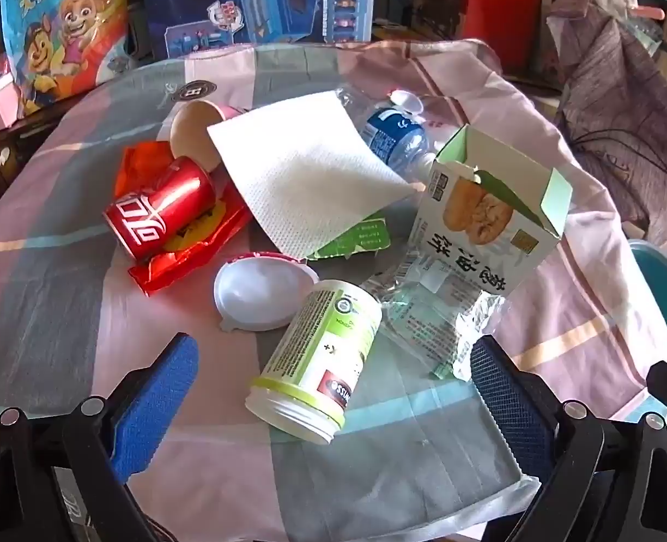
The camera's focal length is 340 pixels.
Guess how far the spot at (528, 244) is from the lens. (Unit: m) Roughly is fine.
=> 0.19 m.
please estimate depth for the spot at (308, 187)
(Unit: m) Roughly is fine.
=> 0.26 m.
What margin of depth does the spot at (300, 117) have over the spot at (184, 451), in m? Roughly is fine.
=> 0.11 m.
